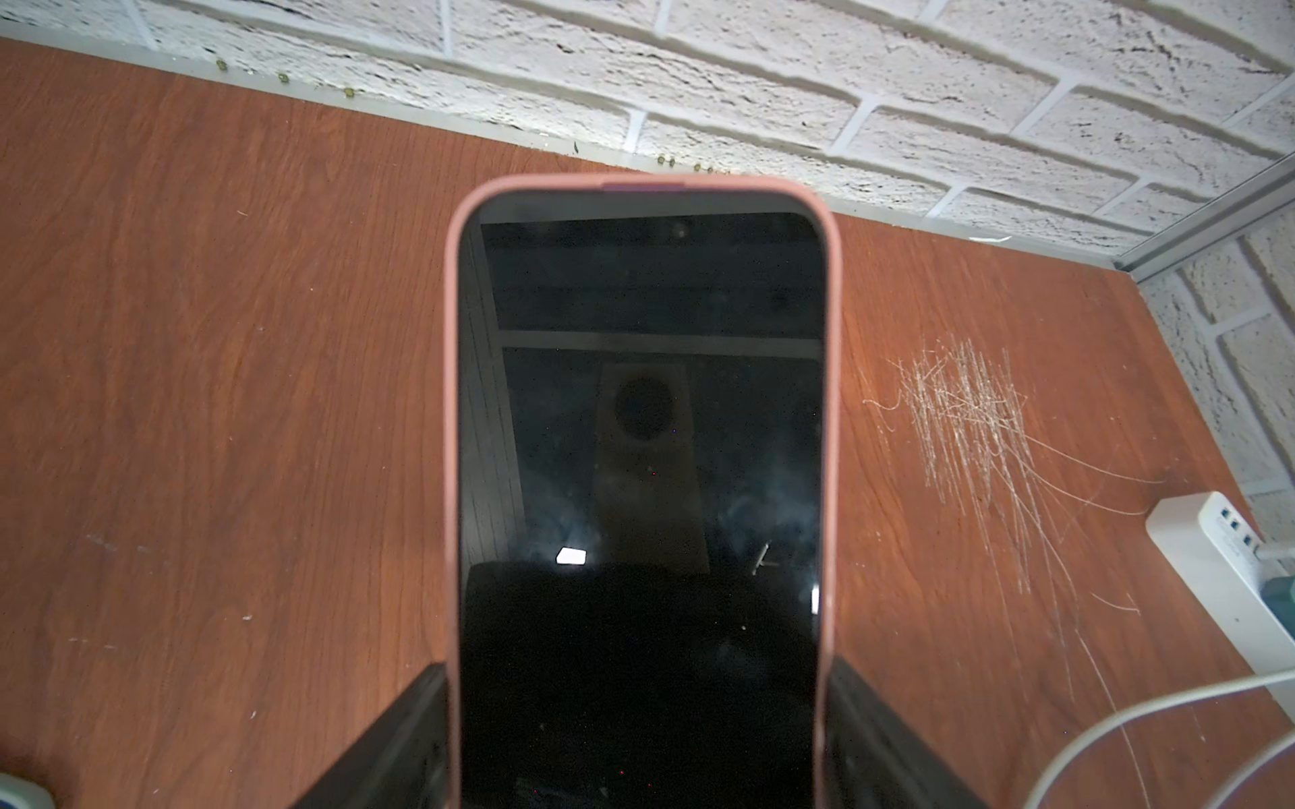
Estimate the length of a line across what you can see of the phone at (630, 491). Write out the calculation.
True size ≈ 7.4 cm
Opposite edges: (445, 491), (835, 491)
Size in pixels = 835 − 445 = 390 px
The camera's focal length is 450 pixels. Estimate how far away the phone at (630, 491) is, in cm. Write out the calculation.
Distance from the camera = focal length × true size / size in pixels = 450 × 7.4 / 390 = 8.5 cm
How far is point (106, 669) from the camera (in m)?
0.178
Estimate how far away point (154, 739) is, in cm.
17.4
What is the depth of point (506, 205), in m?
0.085
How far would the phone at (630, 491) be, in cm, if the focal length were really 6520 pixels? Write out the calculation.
Distance from the camera = focal length × true size / size in pixels = 6520 × 7.4 / 390 = 123.7 cm
